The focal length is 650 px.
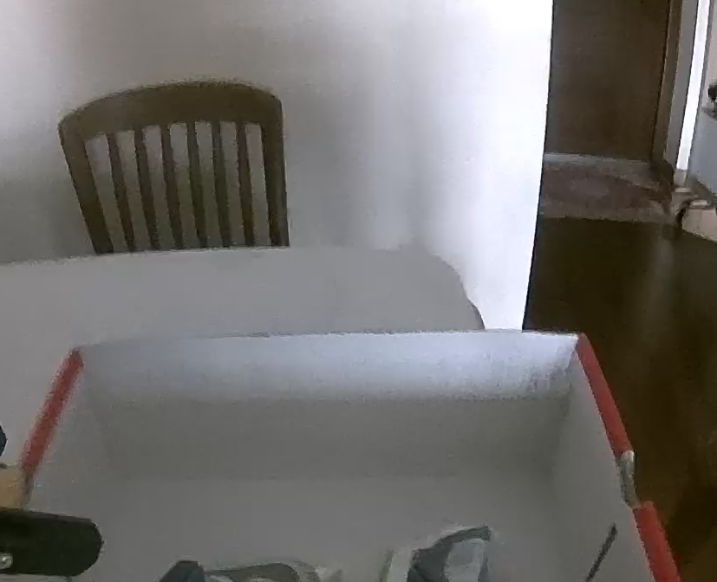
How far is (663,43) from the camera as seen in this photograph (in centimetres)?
263.9

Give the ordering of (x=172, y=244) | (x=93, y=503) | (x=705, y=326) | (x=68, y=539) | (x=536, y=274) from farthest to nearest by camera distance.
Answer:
(x=536, y=274) → (x=705, y=326) → (x=172, y=244) → (x=93, y=503) → (x=68, y=539)

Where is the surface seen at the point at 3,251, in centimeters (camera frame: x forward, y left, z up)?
(135.1, 81.9, 12.5)

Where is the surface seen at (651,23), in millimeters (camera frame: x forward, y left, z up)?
(2587, -1341, 1291)

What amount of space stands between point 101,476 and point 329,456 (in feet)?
0.456

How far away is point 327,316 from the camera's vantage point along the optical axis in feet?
1.777

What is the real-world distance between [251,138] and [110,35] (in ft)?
1.161

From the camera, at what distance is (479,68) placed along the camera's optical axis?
1.193 m

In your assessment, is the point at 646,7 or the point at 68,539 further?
the point at 646,7

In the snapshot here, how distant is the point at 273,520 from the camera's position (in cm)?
35.8

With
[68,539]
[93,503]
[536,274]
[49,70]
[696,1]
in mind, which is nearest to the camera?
[68,539]

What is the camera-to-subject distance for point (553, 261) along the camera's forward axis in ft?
7.140

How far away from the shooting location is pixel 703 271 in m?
2.156

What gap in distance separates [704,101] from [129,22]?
249.4 centimetres

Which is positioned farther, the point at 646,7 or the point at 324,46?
the point at 646,7

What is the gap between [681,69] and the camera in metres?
2.597

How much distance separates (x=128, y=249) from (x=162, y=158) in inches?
8.74

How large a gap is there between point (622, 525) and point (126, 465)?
293 millimetres

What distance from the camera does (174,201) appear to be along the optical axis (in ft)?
4.185

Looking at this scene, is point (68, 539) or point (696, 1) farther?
point (696, 1)

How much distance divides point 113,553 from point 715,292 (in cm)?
222.6

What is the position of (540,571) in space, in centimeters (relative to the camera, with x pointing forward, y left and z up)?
(32.4, -10.4, -15.1)

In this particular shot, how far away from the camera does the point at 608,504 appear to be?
26.8 cm
